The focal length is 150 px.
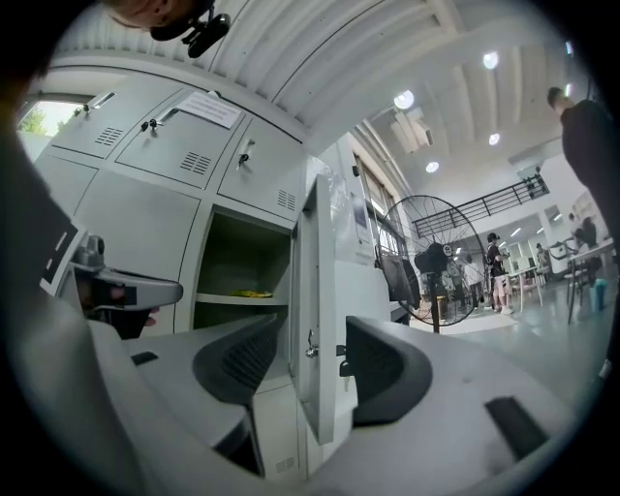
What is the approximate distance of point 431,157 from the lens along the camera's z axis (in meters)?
3.617

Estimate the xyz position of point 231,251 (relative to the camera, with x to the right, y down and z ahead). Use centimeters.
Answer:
(-39.8, 3.8, 66.9)

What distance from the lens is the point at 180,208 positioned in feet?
0.840

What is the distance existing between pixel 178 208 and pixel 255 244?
38.0 centimetres

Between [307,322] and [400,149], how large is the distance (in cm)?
541.9

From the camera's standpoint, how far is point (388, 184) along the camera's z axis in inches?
181.59

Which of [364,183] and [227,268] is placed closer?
[227,268]

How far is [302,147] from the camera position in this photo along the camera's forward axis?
2.078 ft

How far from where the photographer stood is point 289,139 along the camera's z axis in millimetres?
582

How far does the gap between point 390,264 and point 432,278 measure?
876 millimetres

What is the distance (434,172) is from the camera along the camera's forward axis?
4.030m

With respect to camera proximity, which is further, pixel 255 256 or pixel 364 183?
pixel 364 183

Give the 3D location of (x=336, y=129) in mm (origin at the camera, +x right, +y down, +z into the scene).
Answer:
(251, -1135, 1218)

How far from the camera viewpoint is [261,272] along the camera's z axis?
71.4 cm

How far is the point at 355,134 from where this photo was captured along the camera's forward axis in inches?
127.50

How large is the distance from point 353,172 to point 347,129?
42.12 inches

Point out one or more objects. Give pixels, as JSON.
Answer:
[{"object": "door", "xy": [315, 292]}]
